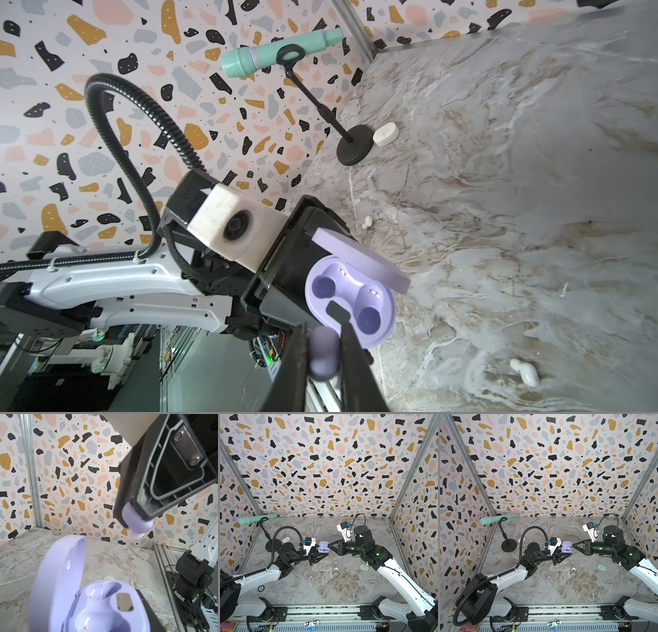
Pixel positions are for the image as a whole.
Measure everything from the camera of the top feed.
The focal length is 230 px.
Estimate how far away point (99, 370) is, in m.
0.994
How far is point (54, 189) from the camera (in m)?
0.510
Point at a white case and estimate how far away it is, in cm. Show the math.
Location: (385, 134)
Edges: (373, 141), (397, 128)
Size in the image = sqrt((397 - 373)^2 + (141 - 128)^2) = 27 px
Physical size: about 6.1 cm
Distance = focal length * physical size / size in the image = 230 * 6.1 / 27 = 52.0 cm
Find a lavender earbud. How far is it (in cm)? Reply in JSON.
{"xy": [322, 351], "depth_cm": 8.5}
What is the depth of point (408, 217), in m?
0.446
